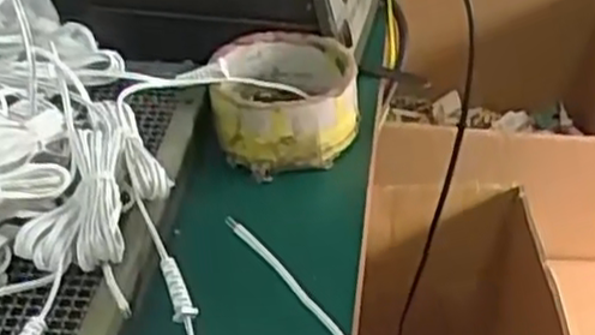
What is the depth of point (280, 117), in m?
0.45
